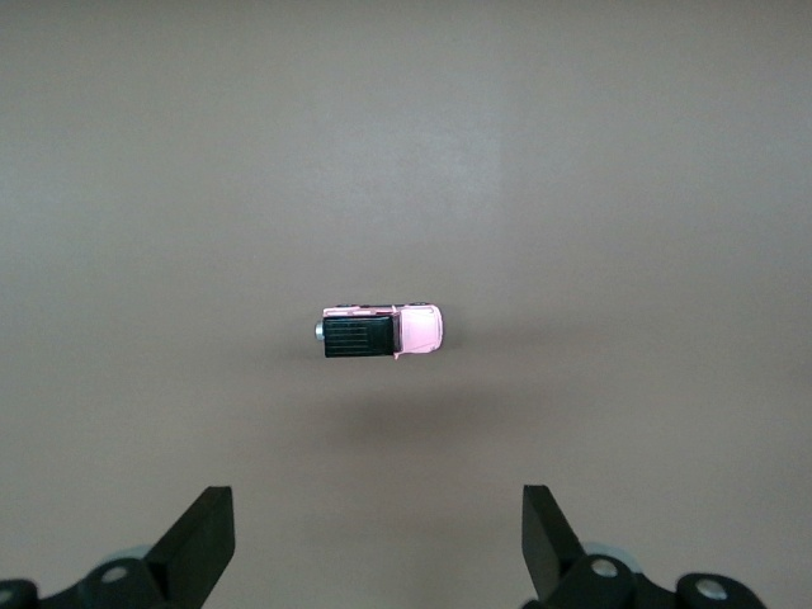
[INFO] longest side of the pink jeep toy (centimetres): 12.8
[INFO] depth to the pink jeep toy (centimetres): 48.7
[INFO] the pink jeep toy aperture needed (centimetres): 5.0
